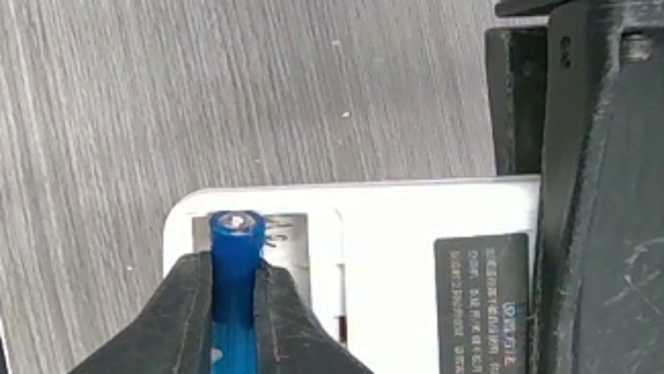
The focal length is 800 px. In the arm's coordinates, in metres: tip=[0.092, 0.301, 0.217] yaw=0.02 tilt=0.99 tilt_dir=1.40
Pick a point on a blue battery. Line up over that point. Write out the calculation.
Blue battery: pixel (235, 229)
Spot straight below the gripper: (110, 257)
Offset right in the image ≈ -0.003 m
Offset up in the image ≈ 0.008 m
Image right, in the arm's axes = (cos(yaw), sin(yaw)) = (cos(0.02), sin(0.02)) = (1.000, 0.020)
Image up, in the arm's axes = (-sin(yaw), cos(yaw)) = (-0.020, 1.000)
Move = offset right * image right + offset up * image up = -0.003 * (1.000, 0.020) + 0.008 * (-0.020, 1.000) = (-0.003, 0.008) m
Goal = tip + move = (0.092, 0.301) + (-0.003, 0.008) = (0.089, 0.309) m
Length of the move = sqrt((-0.003)^2 + 0.008^2) = 0.009 m
Already lined up (within 0.02 m)? 0.009 < 0.02, so yes
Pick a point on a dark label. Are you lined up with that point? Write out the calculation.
Dark label: pixel (481, 270)
Spot straight below the gripper: (110, 257)
Offset right in the image ≈ 0.042 m
Offset up in the image ≈ 0.000 m
Image right, in the arm's axes = (cos(yaw), sin(yaw)) = (cos(0.02), sin(0.02)) = (1.000, 0.020)
Image up, in the arm's axes = (-sin(yaw), cos(yaw)) = (-0.020, 1.000)
Move = offset right * image right + offset up * image up = 0.042 * (1.000, 0.020) + 0.000 * (-0.020, 1.000) = (0.042, 0.001) m
Goal = tip + move = (0.092, 0.301) + (0.042, 0.001) = (0.134, 0.302) m
Length of the move = sqrt(0.042^2 + 0.001^2) = 0.042 m
Lined up (within 0.02 m)? 0.042 >= 0.02, so no
